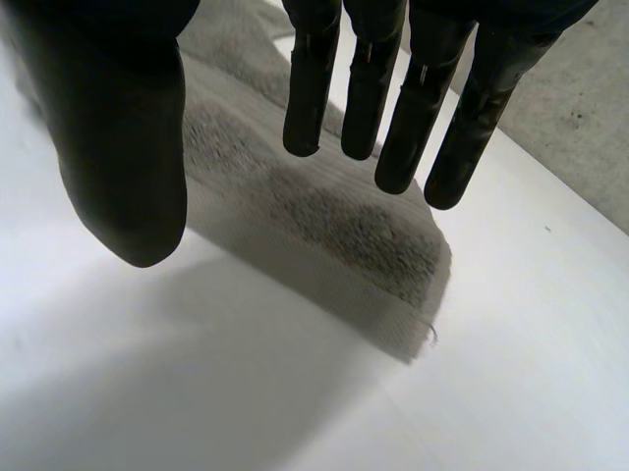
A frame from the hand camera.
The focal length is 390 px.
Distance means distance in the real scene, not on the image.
As the crow flies, point (551, 68) to point (618, 191) is 195 mm.
Between point (588, 63) and point (601, 20), the distance is 51 mm.
Relative to the camera, point (617, 194) sits at a depth of 522 mm.
The distance from point (617, 194) to point (606, 223) is 41 mm.
